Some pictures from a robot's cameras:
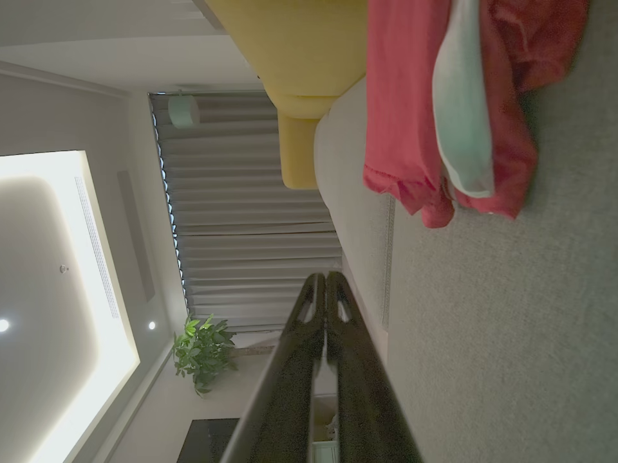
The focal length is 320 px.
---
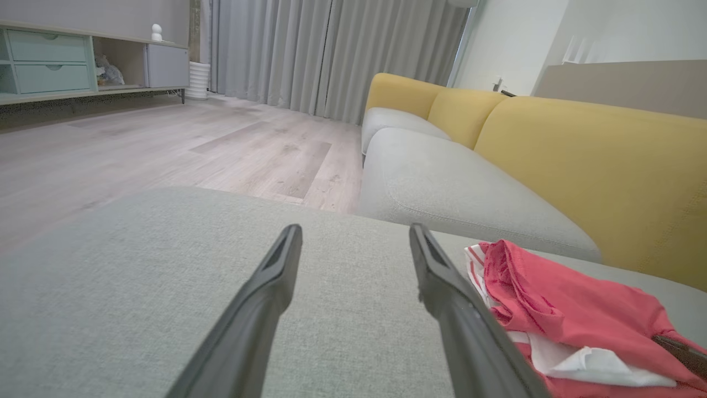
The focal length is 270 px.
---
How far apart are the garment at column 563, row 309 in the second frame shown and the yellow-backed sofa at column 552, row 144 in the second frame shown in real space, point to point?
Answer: 96.1cm
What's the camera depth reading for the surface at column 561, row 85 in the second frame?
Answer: 137.8cm
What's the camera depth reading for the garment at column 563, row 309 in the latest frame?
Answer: 21.7cm
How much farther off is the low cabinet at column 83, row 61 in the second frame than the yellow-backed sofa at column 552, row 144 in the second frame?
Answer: 49.9cm
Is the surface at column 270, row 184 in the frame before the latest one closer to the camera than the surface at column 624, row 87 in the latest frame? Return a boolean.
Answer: false
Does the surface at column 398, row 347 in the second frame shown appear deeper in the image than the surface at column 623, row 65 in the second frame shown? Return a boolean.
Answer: false
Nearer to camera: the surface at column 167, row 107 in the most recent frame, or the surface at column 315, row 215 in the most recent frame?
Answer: the surface at column 315, row 215 in the most recent frame
